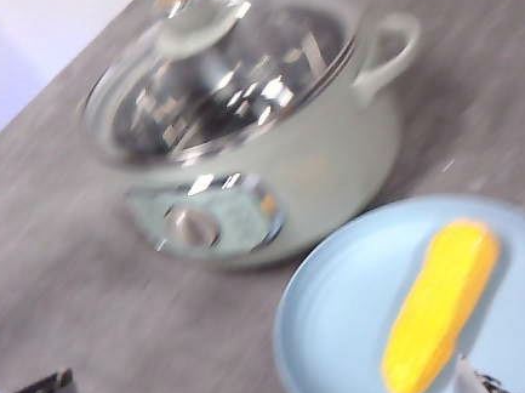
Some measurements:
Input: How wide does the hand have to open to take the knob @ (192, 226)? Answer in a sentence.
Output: The width across the knob @ (192, 226) works out to 4.0 centimeters.
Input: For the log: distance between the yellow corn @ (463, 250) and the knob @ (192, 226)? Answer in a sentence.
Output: Measured in 3D, the distance from the yellow corn @ (463, 250) to the knob @ (192, 226) is 18.7 centimeters.
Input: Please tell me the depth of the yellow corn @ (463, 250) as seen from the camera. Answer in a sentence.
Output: The distance from the camera to the yellow corn @ (463, 250) is 35.4 centimeters.
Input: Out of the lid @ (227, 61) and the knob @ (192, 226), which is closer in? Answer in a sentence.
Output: Between the lid @ (227, 61) and the knob @ (192, 226), the lens is nearest to the knob.
